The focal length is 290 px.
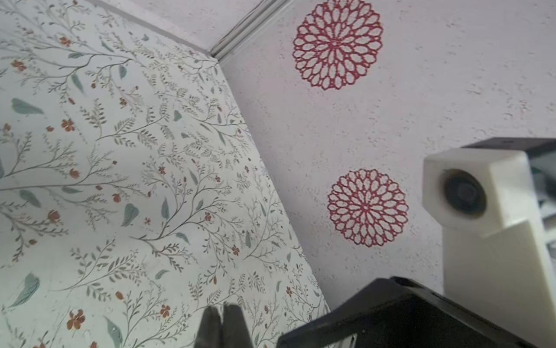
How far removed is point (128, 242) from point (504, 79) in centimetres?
71.1

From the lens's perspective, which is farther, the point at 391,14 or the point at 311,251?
the point at 311,251

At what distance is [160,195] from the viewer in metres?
0.40

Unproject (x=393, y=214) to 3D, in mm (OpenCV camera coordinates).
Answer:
(250, 82, 719)

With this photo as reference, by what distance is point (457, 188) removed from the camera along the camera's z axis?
0.15 meters

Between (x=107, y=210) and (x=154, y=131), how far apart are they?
0.16 metres

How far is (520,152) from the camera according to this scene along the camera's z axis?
0.439ft

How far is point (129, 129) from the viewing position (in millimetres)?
393

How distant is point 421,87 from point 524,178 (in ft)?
1.98

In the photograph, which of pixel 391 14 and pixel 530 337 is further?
pixel 391 14

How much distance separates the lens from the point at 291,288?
0.61 meters

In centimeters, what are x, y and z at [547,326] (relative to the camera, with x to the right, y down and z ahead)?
(10.6, 5.7, 14.4)

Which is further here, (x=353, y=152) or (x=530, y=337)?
(x=353, y=152)

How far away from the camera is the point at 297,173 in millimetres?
794

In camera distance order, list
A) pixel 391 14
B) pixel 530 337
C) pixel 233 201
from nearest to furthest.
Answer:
pixel 530 337
pixel 233 201
pixel 391 14

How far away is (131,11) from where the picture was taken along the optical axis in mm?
538

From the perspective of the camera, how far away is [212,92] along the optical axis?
673mm

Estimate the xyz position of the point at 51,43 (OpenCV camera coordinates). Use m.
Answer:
(-0.301, -0.163, 0.332)

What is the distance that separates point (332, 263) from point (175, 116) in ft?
1.70

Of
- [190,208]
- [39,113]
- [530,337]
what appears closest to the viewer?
[530,337]

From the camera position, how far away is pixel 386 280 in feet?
0.60

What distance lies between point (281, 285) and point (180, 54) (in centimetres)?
50.3

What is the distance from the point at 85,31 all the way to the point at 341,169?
1.974ft
